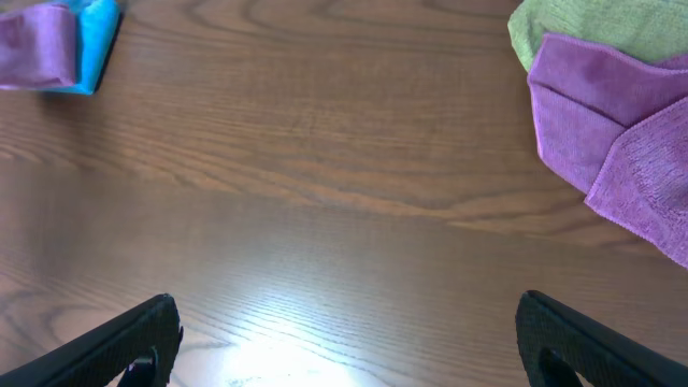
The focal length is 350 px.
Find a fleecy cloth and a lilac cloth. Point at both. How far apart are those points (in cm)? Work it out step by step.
Fleecy cloth: at (598, 90), depth ≈ 33.2 cm
Lilac cloth: at (37, 27), depth ≈ 46.5 cm
Difference in the image plane ≈ 66.7 cm
Depth difference = 46.5 − 33.2 = 13.3 cm
Distance = √(difference in the image plane² + depth difference²) = √(66.7² + 13.3²) = 68.0 cm
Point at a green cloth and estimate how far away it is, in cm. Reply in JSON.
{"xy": [641, 26], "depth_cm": 30.7}
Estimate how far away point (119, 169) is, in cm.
48.3
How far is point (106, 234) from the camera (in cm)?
47.4
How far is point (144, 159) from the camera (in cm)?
47.4
